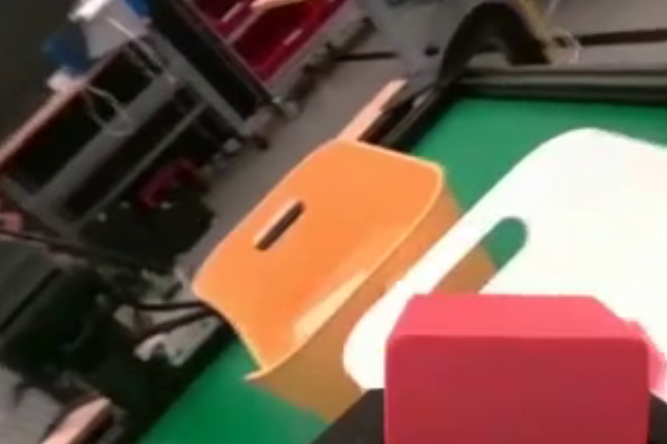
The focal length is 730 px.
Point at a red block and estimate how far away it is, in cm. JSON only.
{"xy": [516, 369], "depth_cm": 8.5}
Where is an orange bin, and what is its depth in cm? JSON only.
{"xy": [358, 210], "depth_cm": 48.2}
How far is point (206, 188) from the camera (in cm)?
378.1
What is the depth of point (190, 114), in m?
3.547
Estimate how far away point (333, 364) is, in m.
0.330
